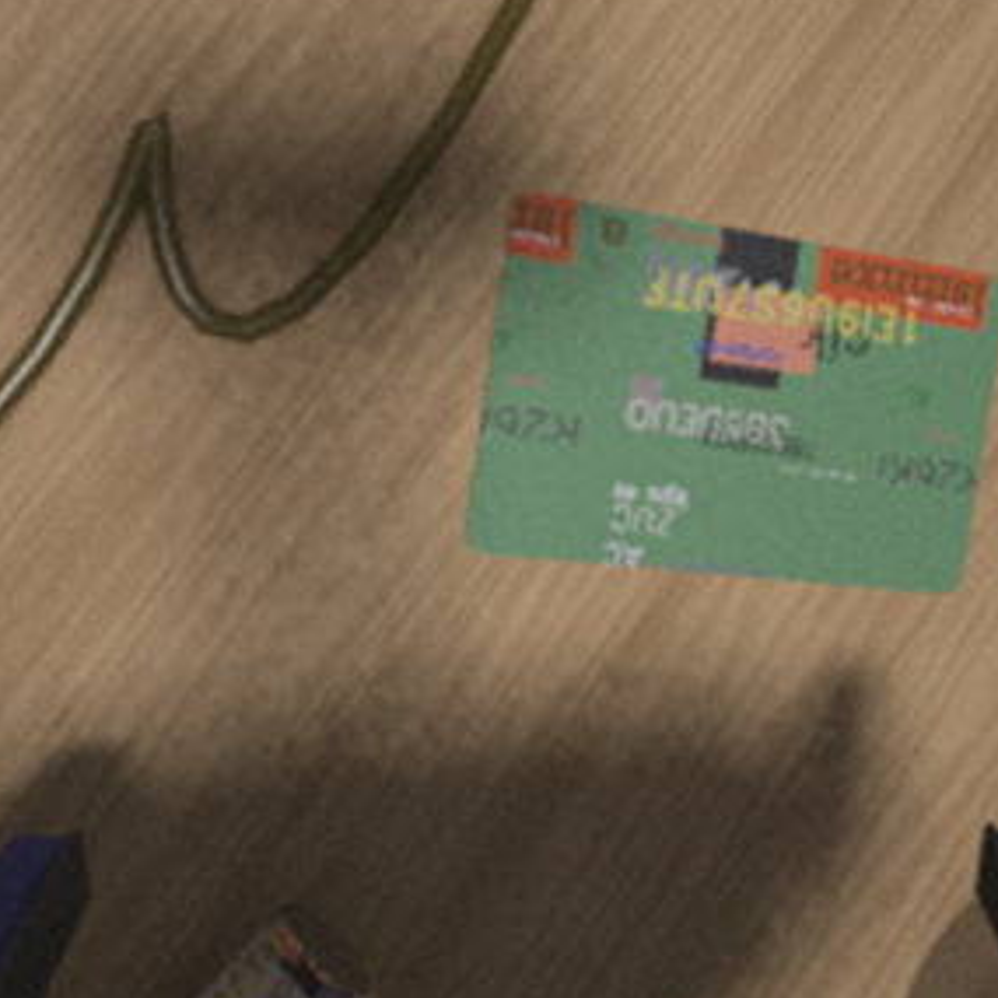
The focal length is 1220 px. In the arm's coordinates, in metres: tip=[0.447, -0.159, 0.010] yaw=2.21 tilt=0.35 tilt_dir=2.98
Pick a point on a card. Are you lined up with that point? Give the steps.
Card: at (730, 400)
Where the gripper would land: (466, 730)
Gap right in the picture ≈ 0.042 m
Gap up in the picture ≈ 0.050 m
Picture right, in the arm's axes = (cos(yaw), sin(yaw)) = (cos(2.21), sin(2.21)) = (-0.597, 0.803)
Picture up, in the arm's axes = (-sin(yaw), cos(yaw)) = (-0.803, -0.597)
Move = gap right × picture right + gap up × picture up = 0.042 × (-0.597, 0.803) + 0.050 × (-0.803, -0.597) = (-0.065, 0.004) m
New position = tip + move = (0.447, -0.159) + (-0.065, 0.004) = (0.382, -0.155) m
Distance to move = √((-0.065)² + 0.004²) = 0.065 m
Lined up (within 0.02 m)? 0.065 ≥ 0.02, so no
